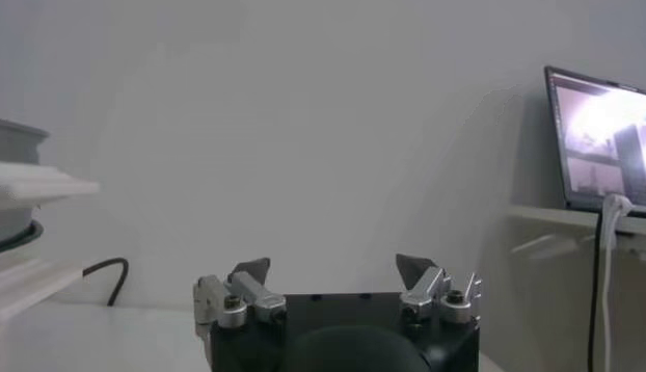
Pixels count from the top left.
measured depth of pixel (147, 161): 19.3 in
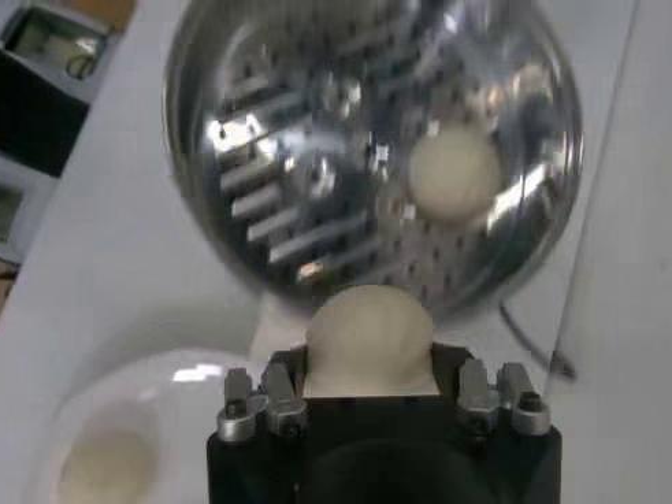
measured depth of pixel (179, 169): 11.3 in
